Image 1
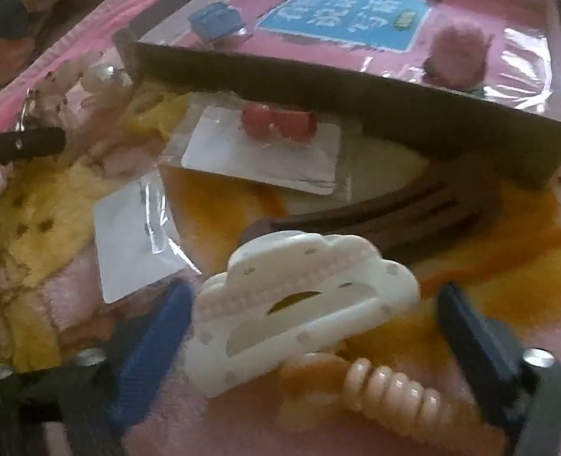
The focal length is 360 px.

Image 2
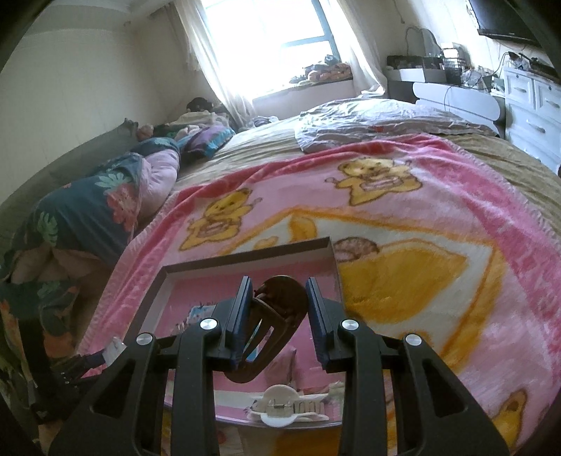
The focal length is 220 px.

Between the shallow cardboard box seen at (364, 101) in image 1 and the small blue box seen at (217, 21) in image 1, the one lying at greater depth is the small blue box.
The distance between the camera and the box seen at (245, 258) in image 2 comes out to 0.32 m.
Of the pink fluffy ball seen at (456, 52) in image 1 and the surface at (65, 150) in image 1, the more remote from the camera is the surface at (65, 150) in image 1.
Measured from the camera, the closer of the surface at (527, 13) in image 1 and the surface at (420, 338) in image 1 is the surface at (420, 338) in image 1.
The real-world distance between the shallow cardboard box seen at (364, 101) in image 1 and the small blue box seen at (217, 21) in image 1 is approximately 0.14 m.
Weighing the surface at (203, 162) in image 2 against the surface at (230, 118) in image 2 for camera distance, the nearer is the surface at (203, 162) in image 2.
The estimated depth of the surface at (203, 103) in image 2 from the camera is 2.19 m.
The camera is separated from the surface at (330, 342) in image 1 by 0.10 m.
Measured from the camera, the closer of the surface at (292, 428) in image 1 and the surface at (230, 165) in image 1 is the surface at (292, 428) in image 1.
